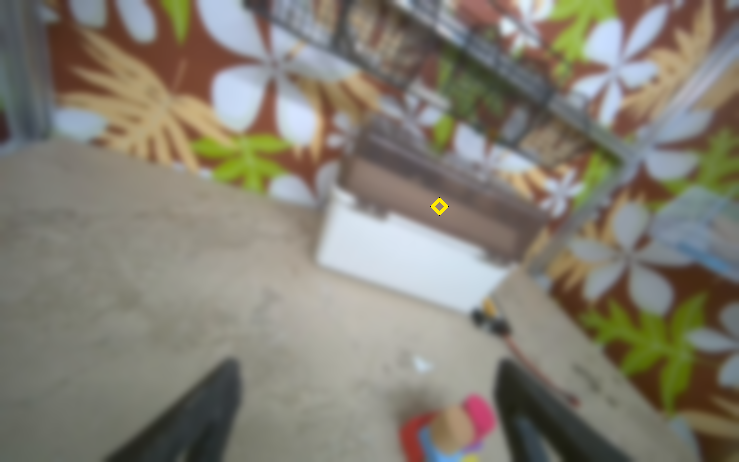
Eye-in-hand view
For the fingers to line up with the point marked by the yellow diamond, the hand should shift 10.7 cm to the right.
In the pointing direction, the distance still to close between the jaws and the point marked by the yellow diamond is 28.2 cm.
